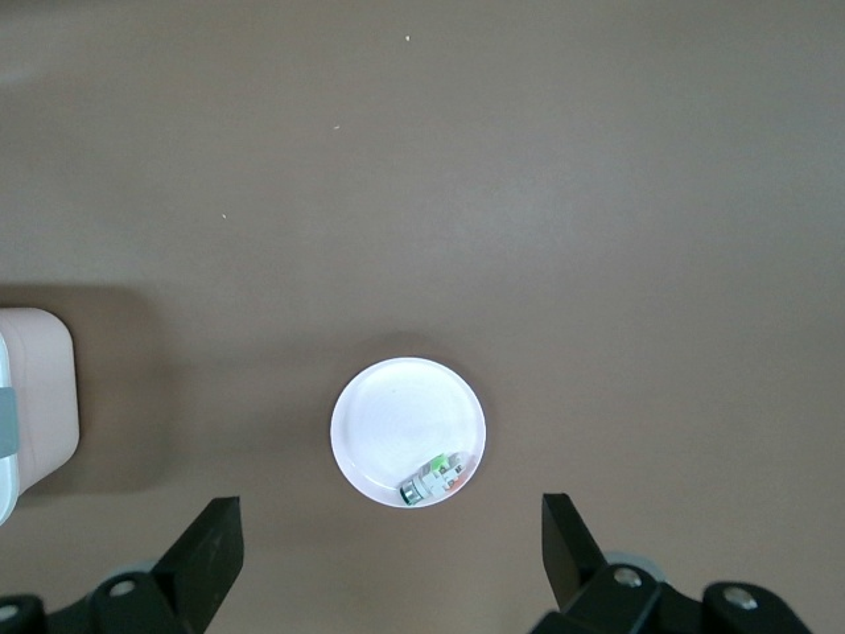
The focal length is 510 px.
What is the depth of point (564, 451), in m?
0.626
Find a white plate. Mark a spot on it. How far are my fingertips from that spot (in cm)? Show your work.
Where the fingertips would meet: at (391, 505), depth ~ 16.4 cm
White plate: at (394, 420), depth ~ 61.9 cm
Ahead = object depth - fingertip depth = 61.9 - 16.4 = 45.5 cm
Right of the fingertips ~ -2.7 cm
Down from the fingertips ~ 6.3 cm
Straight-line distance = sqrt(ahead**2 + right**2 + down**2) = sqrt(45.5**2 + (-2.7)**2 + 6.3**2) = 46.0 cm
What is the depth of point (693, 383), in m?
0.618
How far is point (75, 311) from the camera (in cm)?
61.0
